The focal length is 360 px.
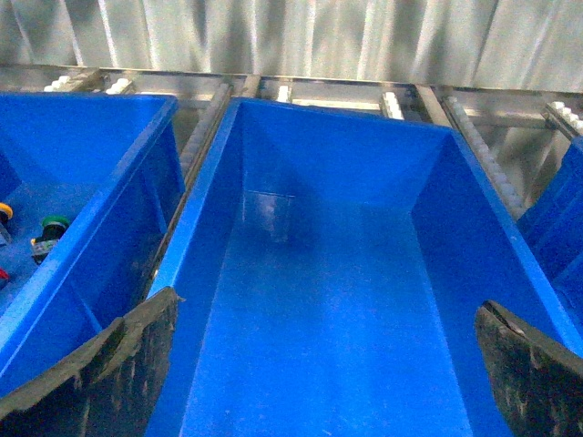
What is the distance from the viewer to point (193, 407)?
37.4 cm

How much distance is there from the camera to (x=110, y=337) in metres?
0.078

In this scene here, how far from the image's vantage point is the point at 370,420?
1.265 feet

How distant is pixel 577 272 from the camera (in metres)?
0.477

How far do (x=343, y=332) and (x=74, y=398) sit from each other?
1.405ft

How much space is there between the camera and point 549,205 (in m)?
0.512

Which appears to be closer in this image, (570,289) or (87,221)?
(87,221)

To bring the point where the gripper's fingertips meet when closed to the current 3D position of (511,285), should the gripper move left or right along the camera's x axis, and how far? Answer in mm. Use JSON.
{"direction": "right", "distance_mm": 213}

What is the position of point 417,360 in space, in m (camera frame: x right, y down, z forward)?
(0.156, 0.168, 0.442)

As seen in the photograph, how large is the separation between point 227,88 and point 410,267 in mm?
657

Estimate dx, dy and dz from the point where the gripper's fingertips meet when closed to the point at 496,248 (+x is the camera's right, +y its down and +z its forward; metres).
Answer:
(0.219, 0.007, 0.299)

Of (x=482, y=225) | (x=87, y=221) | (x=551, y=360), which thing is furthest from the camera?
(x=482, y=225)

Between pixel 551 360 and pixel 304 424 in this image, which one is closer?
pixel 551 360

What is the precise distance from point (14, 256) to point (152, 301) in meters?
0.540

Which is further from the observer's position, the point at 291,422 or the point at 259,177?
the point at 259,177

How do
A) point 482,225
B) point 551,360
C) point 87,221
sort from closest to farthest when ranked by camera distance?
point 551,360, point 87,221, point 482,225

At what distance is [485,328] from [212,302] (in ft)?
1.355

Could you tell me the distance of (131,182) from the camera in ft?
1.384

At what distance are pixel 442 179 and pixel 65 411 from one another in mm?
584

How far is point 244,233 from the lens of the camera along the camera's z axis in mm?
590

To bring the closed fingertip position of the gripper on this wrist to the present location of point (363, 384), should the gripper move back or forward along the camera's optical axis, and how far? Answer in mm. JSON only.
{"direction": "forward", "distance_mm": 314}

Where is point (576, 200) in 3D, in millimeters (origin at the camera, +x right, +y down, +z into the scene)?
(375, -29, 473)

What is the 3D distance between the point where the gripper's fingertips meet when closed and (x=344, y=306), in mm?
410

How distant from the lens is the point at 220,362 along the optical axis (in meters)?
0.416

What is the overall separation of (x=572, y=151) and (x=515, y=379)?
561 mm

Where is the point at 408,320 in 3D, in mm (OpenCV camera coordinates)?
(159, 130, 486)

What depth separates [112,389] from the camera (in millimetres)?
71
